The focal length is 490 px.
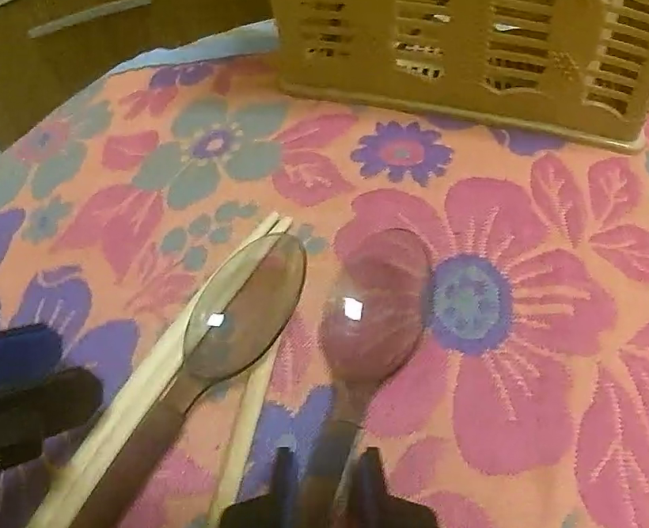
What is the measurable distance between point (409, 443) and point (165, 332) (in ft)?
0.284

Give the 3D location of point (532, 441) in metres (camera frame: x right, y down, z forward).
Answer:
(0.059, 0.048, 0.122)

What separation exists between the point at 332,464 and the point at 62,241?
15.0cm

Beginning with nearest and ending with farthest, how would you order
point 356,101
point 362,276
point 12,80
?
point 362,276 < point 356,101 < point 12,80

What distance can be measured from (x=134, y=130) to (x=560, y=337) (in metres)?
0.219

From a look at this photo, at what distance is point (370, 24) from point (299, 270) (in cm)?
11.6

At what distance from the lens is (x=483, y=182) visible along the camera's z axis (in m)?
0.187

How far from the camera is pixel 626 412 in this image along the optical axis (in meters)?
0.123

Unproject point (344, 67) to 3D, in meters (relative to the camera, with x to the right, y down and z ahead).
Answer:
(0.009, -0.094, 0.218)

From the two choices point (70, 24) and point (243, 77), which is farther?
point (70, 24)

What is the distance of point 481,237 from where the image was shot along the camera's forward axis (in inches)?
6.67

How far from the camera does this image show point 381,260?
0.163 m

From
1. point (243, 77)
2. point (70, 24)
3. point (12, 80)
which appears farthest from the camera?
point (12, 80)

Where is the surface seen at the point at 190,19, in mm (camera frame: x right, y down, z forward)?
(-117, -223, 386)

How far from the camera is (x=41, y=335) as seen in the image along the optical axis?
131 mm

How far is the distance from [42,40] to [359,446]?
49.4 centimetres

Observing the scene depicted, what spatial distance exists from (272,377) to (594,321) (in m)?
0.107

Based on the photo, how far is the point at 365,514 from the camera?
8.9 centimetres

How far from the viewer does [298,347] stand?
14.8 centimetres

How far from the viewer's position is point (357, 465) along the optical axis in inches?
4.48

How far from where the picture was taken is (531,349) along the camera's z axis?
0.140m

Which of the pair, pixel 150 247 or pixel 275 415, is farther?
pixel 150 247

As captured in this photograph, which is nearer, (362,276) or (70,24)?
(362,276)
